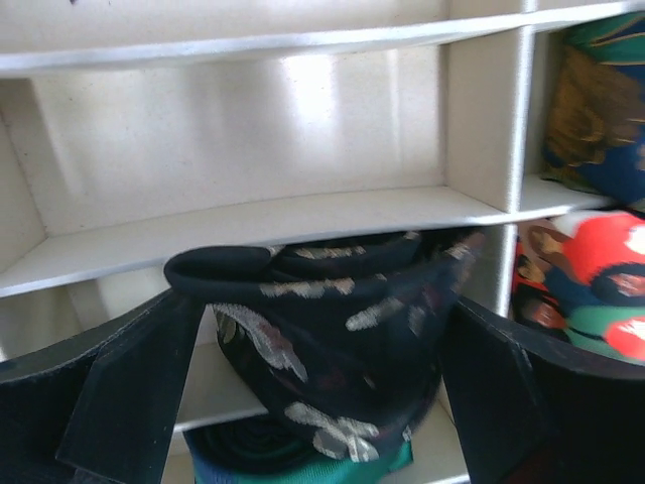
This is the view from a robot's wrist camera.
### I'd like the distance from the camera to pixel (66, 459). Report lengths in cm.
Around 7.1 cm

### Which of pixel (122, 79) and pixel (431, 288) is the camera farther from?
Pixel (122, 79)

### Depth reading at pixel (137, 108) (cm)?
Around 13.7 cm

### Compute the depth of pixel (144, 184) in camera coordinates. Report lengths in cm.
Around 14.6 cm

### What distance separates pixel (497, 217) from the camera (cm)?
Around 12.8 cm

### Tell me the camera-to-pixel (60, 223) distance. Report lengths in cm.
Around 14.6 cm

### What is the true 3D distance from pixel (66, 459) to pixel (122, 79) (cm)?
Around 11.6 cm

